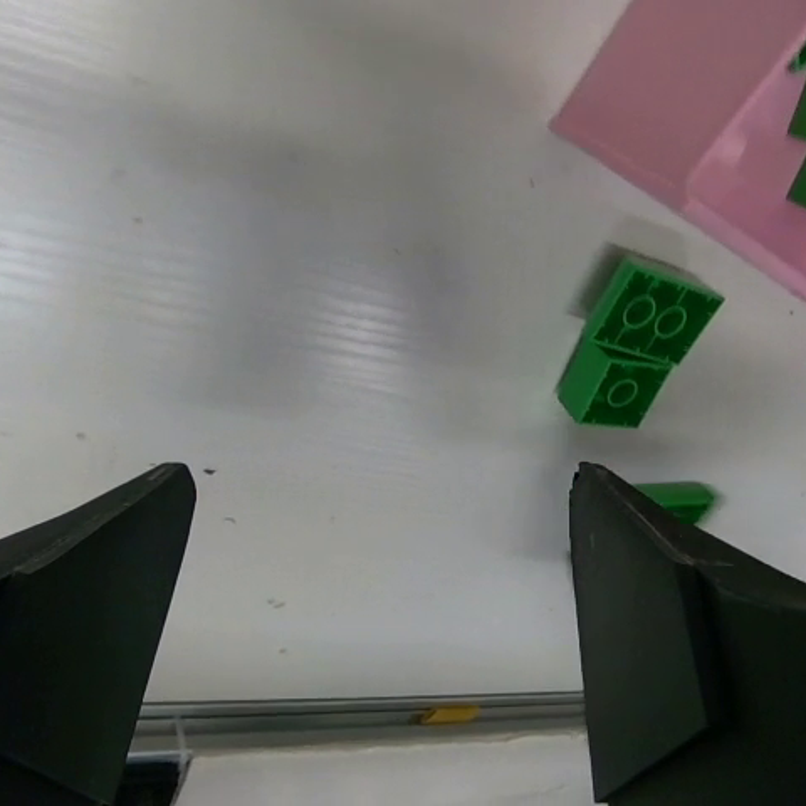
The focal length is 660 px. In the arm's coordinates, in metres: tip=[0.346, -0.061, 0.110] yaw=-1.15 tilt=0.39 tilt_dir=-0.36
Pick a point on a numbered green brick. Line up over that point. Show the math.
Numbered green brick: pixel (650, 314)
Going straight down, the gripper lands at: (290, 299)
Gap right in the image: about 0.129 m
Gap up in the image: about -0.011 m
Image right, in the arm's axes = (cos(yaw), sin(yaw)) = (cos(-1.15), sin(-1.15)) = (0.408, -0.913)
Image up, in the arm's axes = (-sin(yaw), cos(yaw)) = (0.913, 0.408)
Move = gap right * image right + gap up * image up = 0.129 * (0.408, -0.913) + (-0.011) * (0.913, 0.408) = (0.043, -0.122) m
Target = tip + move = (0.346, -0.061) + (0.043, -0.122) = (0.389, -0.183) m
Length of the move = sqrt(0.043^2 + (-0.122)^2) = 0.129 m
Already lined up (within 0.02 m)? 0.129 >= 0.02, so no
